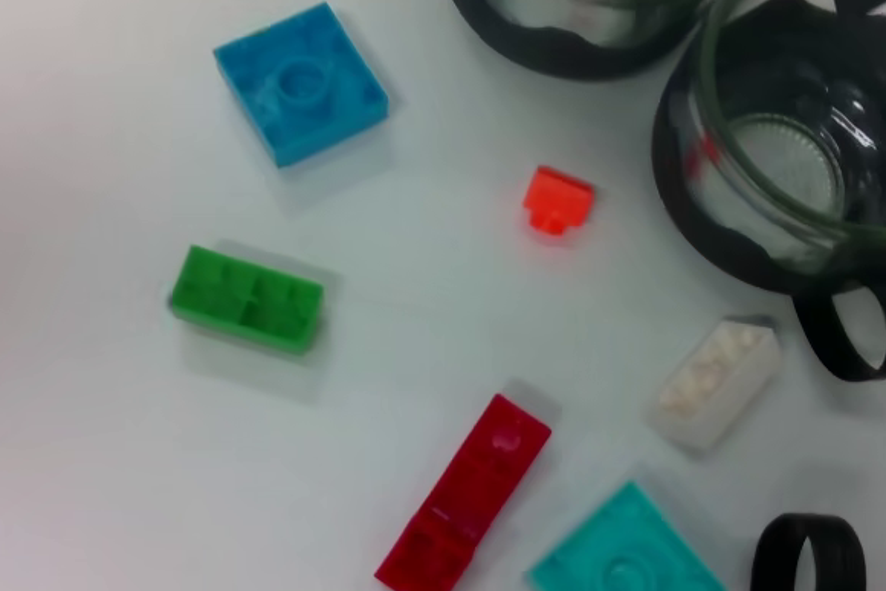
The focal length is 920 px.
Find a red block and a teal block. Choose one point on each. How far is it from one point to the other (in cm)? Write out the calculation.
Red block: pixel (466, 503), depth ≈ 20.3 cm
Teal block: pixel (627, 574), depth ≈ 20.1 cm
Gap across the image ≈ 3.8 cm
Depth gap = 20.3 - 20.1 = 0.2 cm
Total distance = √(gap across the image² + depth gap²) = √(3.8² + 0.2²) = 3.8 cm
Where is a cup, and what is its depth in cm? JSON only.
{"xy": [825, 139], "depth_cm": 24.6}
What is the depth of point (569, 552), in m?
0.20
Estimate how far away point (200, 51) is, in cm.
24.3
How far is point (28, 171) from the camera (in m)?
0.23
